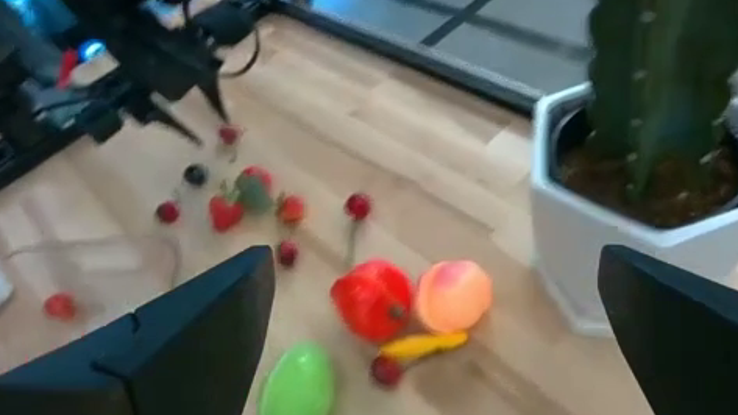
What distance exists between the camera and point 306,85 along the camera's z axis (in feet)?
2.098

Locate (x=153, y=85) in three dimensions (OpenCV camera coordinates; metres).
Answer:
(-0.187, -0.107, 0.451)

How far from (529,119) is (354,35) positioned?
10.96 inches

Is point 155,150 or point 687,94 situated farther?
point 155,150

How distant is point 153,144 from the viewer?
0.637 metres

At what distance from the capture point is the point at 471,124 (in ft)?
1.724

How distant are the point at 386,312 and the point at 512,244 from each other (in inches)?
5.06

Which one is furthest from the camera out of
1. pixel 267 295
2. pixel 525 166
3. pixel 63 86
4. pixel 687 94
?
pixel 63 86

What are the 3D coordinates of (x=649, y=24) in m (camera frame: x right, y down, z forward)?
(0.113, -0.074, 0.193)

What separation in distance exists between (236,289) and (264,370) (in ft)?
1.149

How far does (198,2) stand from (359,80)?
414 mm

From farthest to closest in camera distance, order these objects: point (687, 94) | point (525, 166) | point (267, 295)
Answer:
1. point (525, 166)
2. point (687, 94)
3. point (267, 295)

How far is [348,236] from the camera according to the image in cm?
47.4

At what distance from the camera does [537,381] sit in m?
0.355

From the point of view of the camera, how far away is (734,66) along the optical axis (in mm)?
211

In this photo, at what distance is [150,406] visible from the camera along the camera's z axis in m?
0.065

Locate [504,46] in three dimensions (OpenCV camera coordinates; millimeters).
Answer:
(553, -656, 2000)

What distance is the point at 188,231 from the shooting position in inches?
20.82

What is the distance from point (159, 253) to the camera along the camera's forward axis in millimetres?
518

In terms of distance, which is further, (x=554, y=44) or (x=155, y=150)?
(x=554, y=44)

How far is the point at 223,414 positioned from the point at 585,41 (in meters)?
2.121

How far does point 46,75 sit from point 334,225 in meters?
0.501

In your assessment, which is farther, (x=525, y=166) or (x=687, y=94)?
(x=525, y=166)
